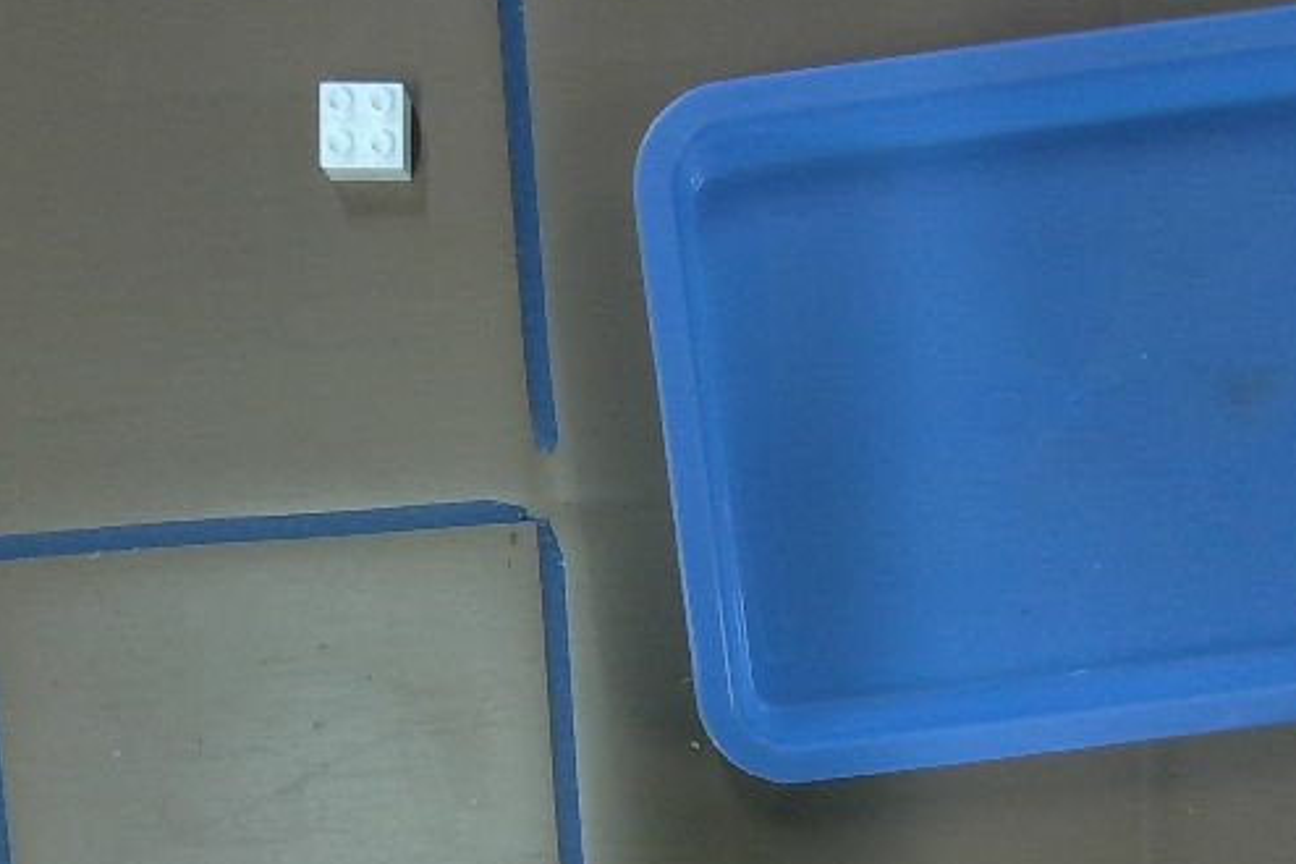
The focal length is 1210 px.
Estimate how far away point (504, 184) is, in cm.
48.4
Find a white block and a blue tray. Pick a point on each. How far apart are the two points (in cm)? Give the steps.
White block: at (362, 113), depth ≈ 46.5 cm
Blue tray: at (1038, 328), depth ≈ 48.5 cm
Offset across the image ≈ 27.7 cm
Depth offset = 48.5 - 46.5 = 2.0 cm
Distance = √(offset across the image² + depth offset²) = √(27.7² + 2.0²) = 27.8 cm
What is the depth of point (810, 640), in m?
0.499
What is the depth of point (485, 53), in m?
0.480
